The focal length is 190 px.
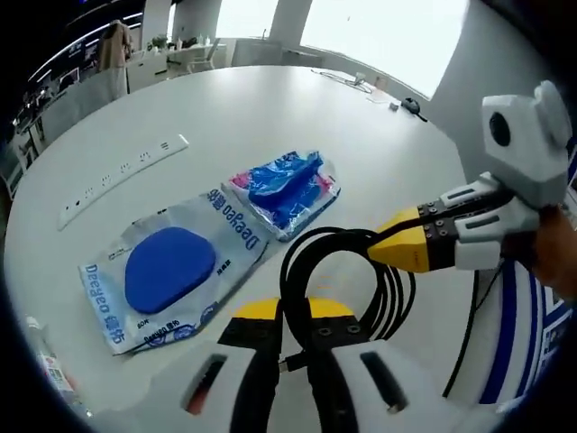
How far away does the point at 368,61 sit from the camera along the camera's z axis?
4.834 ft

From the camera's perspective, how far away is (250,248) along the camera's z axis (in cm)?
18.1

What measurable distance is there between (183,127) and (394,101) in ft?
4.500

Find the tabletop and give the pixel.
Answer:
[270, 117]

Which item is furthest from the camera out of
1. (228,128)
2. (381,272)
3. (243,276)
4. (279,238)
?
(228,128)

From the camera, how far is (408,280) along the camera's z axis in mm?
213

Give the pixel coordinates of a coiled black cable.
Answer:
(335, 274)

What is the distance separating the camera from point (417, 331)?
169mm

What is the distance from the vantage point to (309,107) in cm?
48.2

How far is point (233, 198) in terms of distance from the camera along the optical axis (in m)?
0.202

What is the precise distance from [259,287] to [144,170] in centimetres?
25.3

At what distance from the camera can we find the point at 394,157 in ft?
1.368

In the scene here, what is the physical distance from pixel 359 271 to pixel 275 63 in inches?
80.39

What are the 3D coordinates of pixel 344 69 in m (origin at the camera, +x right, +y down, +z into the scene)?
(0.591, -1.680, 1.658)

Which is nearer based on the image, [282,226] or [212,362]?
[212,362]

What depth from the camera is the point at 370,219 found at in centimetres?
26.4

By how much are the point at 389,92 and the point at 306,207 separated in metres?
2.059

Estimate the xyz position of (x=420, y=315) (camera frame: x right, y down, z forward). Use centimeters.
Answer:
(16.9, 13.4, 18.4)

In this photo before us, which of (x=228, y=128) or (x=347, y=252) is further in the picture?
(x=228, y=128)
